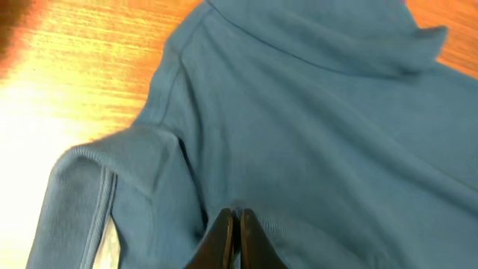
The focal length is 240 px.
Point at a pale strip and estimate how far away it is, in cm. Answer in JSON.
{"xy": [110, 243], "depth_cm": 15.5}
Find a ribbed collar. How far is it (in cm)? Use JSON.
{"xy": [84, 152], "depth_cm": 15.9}
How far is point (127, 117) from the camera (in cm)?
18.2
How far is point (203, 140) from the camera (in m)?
0.197
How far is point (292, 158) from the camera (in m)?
0.216
